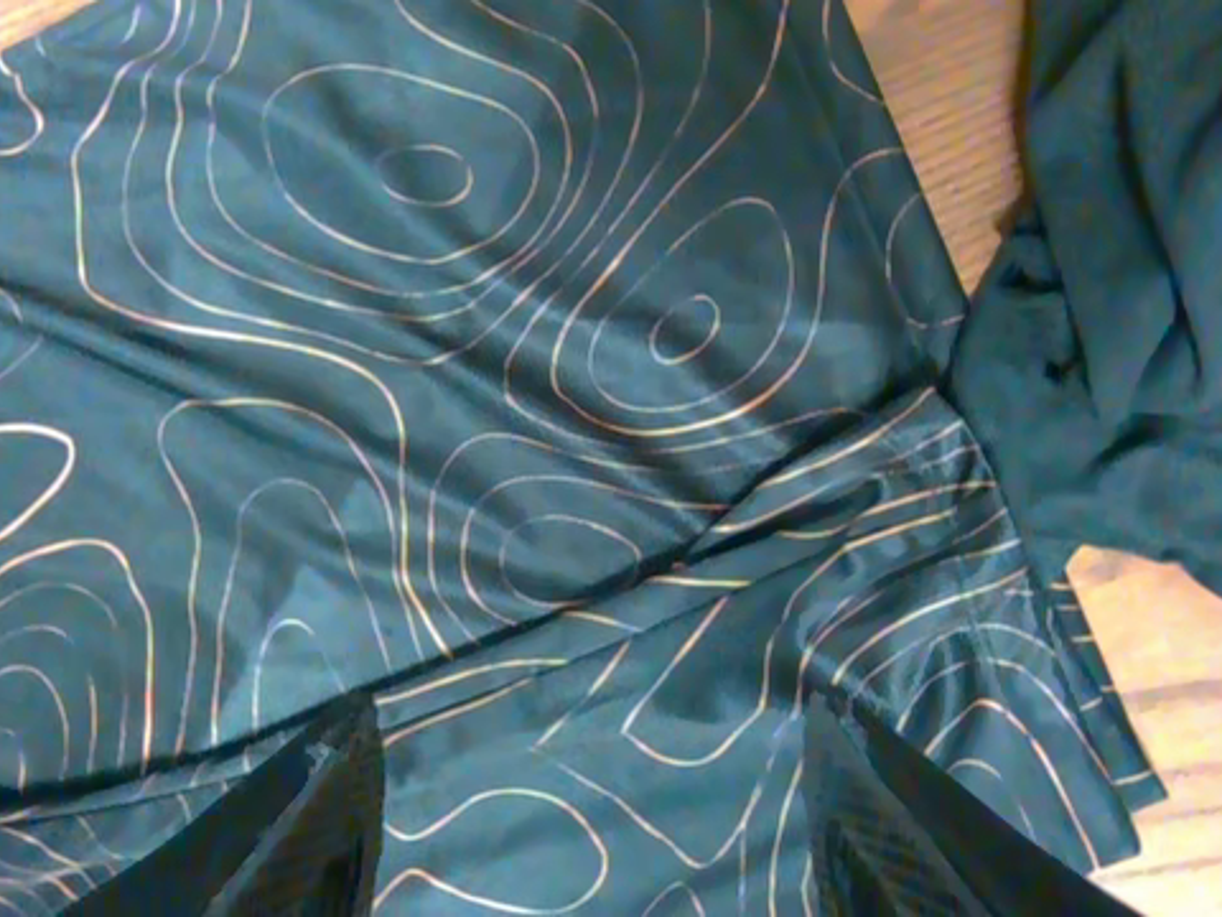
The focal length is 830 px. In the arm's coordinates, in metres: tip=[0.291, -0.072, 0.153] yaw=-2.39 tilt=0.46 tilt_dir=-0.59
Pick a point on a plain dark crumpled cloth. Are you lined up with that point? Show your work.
Plain dark crumpled cloth: at (1205, 281)
Where the gripper would land: (646, 576)
Error right in the image ≈ 0.132 m
Error up in the image ≈ 0.079 m
Image right, in the arm's axes = (cos(yaw), sin(yaw)) = (cos(-2.39), sin(-2.39)) = (-0.731, -0.683)
Image up, in the arm's axes = (-sin(yaw), cos(yaw)) = (0.683, -0.731)
Move = error right × image right + error up × image up = 0.132 × (-0.731, -0.683) + 0.079 × (0.683, -0.731) = (-0.043, -0.148) m
Goal = tip + move = (0.291, -0.072) + (-0.043, -0.148) = (0.248, -0.220) m
Distance to move = √((-0.043)² + (-0.148)²) = 0.154 m
Lined up (within 0.02 m)? 0.154 ≥ 0.02, so no
